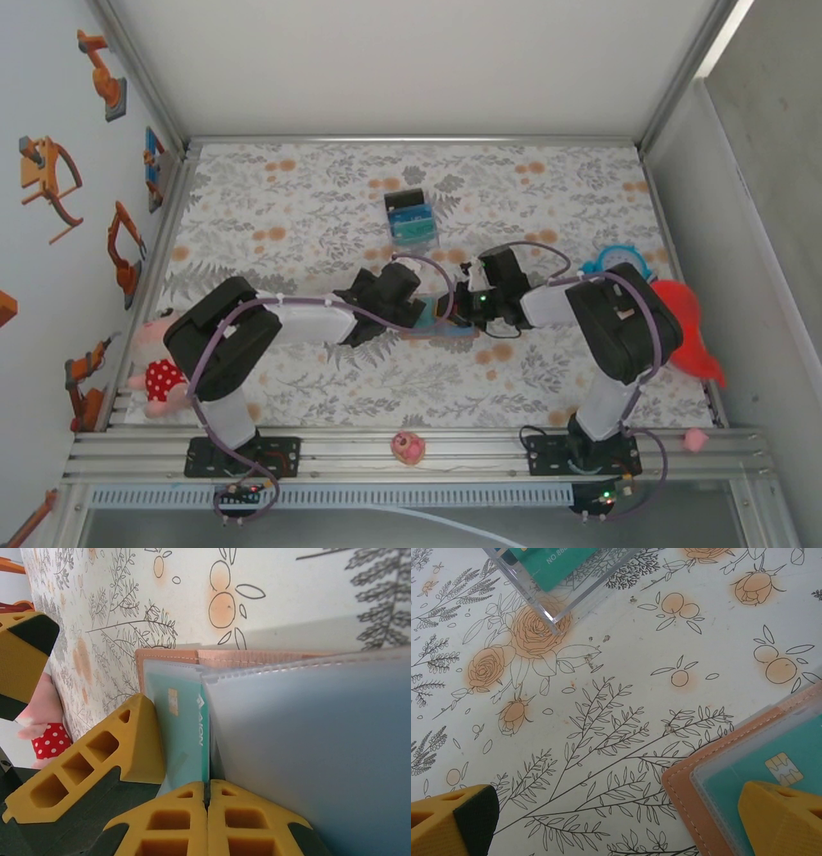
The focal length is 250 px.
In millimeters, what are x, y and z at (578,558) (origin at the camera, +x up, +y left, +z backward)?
(83, 20, -145)

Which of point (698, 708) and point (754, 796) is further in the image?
point (698, 708)

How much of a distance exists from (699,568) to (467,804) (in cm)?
14.9

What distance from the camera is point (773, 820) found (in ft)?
0.248

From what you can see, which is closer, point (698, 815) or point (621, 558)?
point (698, 815)

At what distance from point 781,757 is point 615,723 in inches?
2.80

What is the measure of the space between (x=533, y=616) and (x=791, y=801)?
154mm

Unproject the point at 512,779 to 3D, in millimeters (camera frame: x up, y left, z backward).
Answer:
(-40, 52, -130)

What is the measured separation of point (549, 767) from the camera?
0.126 metres

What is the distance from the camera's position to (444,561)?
19.2 centimetres

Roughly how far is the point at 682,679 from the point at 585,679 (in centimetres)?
5.0

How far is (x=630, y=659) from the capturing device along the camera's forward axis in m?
0.130

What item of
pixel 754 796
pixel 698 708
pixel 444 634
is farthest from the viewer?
pixel 444 634

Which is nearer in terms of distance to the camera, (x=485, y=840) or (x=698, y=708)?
(x=485, y=840)

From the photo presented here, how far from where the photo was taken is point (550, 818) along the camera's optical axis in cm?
11.9

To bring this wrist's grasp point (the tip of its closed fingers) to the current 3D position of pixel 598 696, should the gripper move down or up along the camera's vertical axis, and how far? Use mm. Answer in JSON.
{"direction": "up", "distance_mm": 38}

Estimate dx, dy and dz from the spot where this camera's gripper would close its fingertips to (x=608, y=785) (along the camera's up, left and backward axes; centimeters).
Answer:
(-0.4, 0.4, -2.3)

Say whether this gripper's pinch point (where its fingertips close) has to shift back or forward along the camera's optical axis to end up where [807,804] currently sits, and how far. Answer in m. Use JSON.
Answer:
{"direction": "back", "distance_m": 0.023}

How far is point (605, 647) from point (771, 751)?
9.1cm

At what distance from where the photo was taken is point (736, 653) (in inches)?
4.61

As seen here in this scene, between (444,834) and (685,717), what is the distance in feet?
0.316

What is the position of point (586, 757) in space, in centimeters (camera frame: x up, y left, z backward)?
(-2.7, 1.3, -12.3)

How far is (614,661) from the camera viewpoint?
13.2 cm

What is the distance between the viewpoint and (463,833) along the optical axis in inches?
2.96

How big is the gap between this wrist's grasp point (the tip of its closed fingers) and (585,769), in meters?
0.032

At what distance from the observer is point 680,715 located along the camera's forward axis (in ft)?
0.382

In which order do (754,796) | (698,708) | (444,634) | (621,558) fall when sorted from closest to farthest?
1. (754,796)
2. (698,708)
3. (621,558)
4. (444,634)
